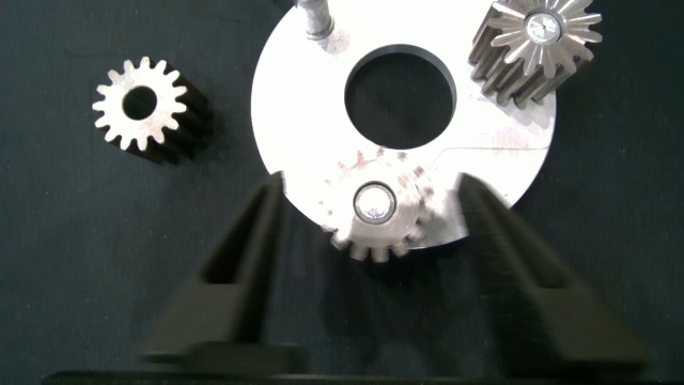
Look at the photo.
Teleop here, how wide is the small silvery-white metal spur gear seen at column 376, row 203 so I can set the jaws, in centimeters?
4 cm
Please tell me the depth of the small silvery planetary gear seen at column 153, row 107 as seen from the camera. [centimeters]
16 cm
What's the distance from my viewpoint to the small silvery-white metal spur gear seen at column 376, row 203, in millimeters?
120 mm
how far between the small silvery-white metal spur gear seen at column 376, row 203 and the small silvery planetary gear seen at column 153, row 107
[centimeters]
11 cm
